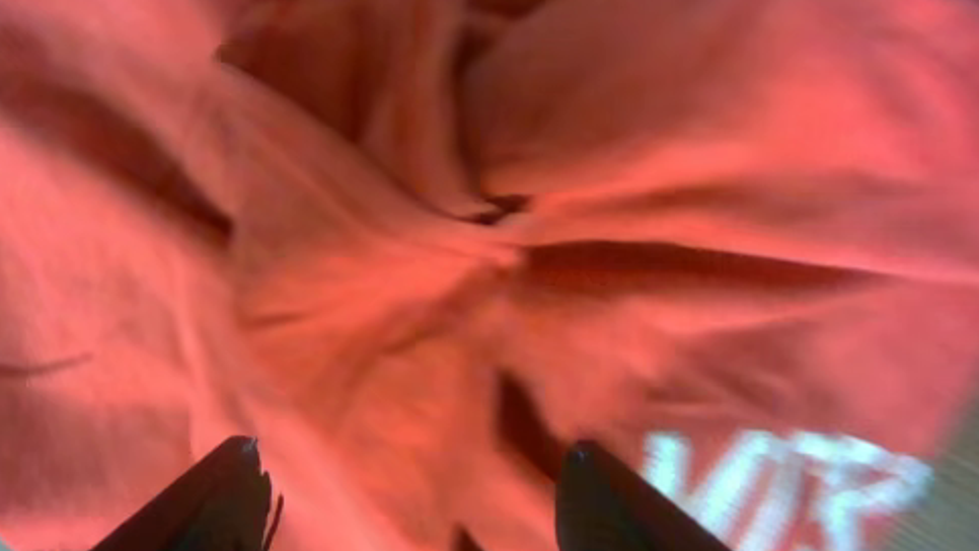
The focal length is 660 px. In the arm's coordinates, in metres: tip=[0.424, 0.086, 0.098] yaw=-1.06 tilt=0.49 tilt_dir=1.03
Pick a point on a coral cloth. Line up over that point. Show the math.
Coral cloth: pixel (412, 171)
Going straight down, the gripper lands at: (484, 369)
Error right in the image: about -0.014 m
Error up in the image: about 0.048 m
Image right, in the arm's axes = (cos(yaw), sin(yaw)) = (cos(-1.06), sin(-1.06)) = (0.489, -0.872)
Image up, in the arm's axes = (-sin(yaw), cos(yaw)) = (0.872, 0.489)
Move = error right * image right + error up * image up = -0.014 * (0.489, -0.872) + 0.048 * (0.872, 0.489) = (0.035, 0.036) m
Goal = tip + move = (0.424, 0.086) + (0.035, 0.036) = (0.459, 0.122) m
Distance to move = sqrt(0.035^2 + 0.036^2) = 0.050 m
Lined up before the move (within 0.02 m)? 0.050 >= 0.02, so no
